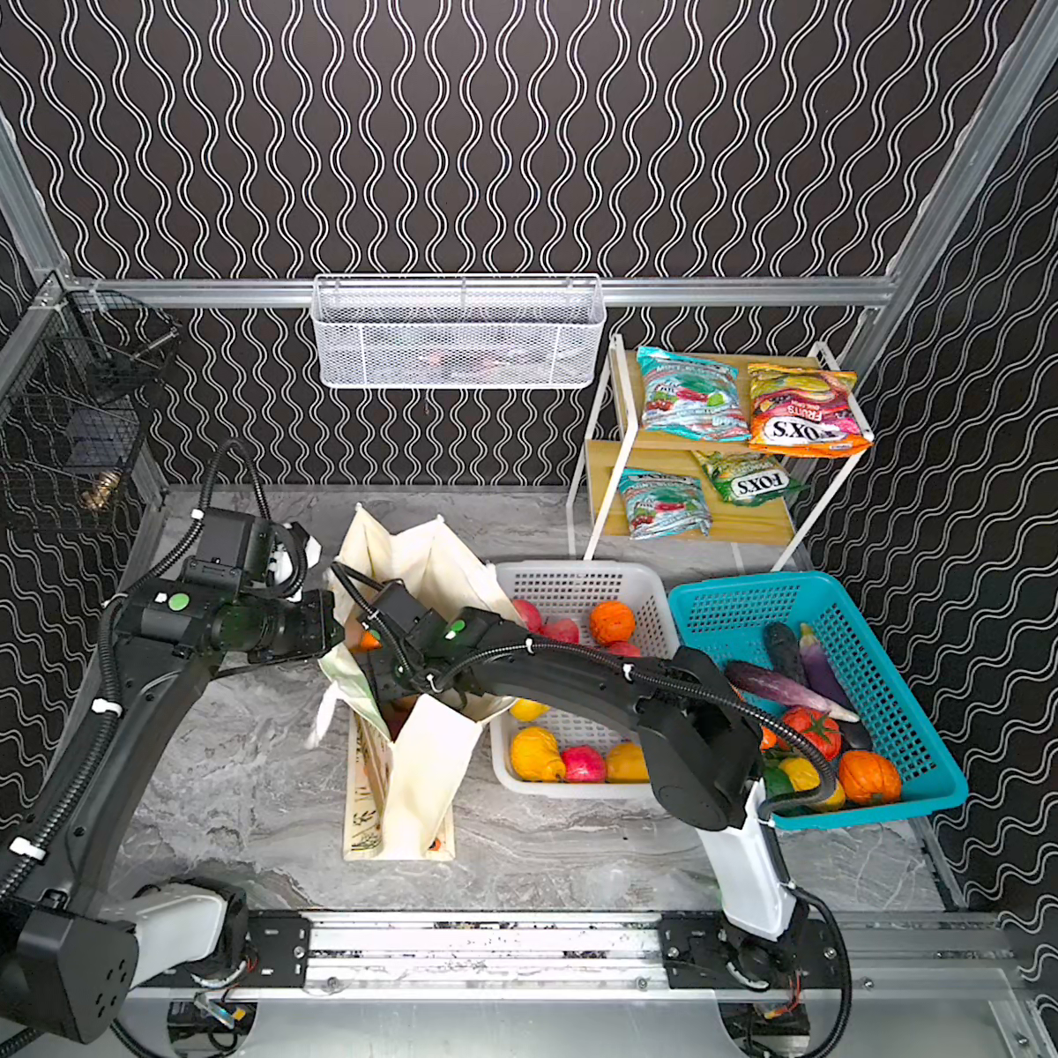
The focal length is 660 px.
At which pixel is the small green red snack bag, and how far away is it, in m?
(657, 503), 0.933 m
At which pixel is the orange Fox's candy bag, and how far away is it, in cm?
(793, 411), 80.6 cm
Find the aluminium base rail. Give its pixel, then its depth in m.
(351, 955), 0.771 m
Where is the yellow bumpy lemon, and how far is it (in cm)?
(534, 755), 84.7 cm
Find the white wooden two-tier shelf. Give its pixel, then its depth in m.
(741, 447), 0.803 m
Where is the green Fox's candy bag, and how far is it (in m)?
(745, 479), 0.978 m
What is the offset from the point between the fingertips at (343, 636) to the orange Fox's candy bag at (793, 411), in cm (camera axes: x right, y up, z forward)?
54.5, 27.0, 4.8
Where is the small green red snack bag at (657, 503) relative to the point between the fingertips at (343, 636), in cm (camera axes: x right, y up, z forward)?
42.1, 16.7, 17.5
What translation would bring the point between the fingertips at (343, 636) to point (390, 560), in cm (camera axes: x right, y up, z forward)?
4.8, 8.7, 7.9
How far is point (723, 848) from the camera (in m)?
0.580
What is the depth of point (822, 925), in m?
0.699
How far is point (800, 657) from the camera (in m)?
0.964
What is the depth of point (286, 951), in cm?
75.5
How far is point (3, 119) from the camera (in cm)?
79.1
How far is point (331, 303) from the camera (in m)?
0.942
